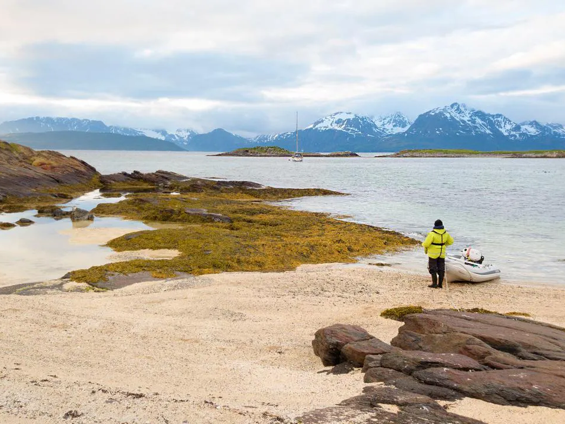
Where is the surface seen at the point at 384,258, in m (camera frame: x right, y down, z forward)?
(5.04, 2.29, 23.20)

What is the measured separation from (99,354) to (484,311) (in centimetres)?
980

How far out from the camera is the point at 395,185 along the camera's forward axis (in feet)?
245

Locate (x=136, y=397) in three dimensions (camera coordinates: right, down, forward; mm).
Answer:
(-2160, 2748, 6999)

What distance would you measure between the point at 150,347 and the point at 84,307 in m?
4.12

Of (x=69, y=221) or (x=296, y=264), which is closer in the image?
(x=296, y=264)

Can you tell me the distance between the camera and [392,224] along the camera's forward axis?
35.8m

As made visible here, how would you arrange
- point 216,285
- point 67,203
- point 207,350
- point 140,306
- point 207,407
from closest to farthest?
point 207,407 → point 207,350 → point 140,306 → point 216,285 → point 67,203

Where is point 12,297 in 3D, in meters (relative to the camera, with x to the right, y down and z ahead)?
(-7.78, 2.47, 13.63)

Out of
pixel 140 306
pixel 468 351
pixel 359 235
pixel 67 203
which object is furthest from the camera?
pixel 67 203

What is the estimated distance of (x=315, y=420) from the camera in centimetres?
619

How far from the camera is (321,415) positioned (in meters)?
6.34

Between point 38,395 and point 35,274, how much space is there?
12620 mm

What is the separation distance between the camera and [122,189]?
56.6m

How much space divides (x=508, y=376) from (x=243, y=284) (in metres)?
10.8

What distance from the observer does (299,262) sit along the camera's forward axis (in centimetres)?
2165

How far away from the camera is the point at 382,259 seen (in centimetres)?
2281

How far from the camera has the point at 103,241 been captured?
24.9 meters

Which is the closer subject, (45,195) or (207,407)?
(207,407)

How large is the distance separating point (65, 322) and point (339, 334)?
671cm

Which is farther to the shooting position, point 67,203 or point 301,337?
point 67,203

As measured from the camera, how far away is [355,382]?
788 cm

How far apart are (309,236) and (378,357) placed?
1926 centimetres
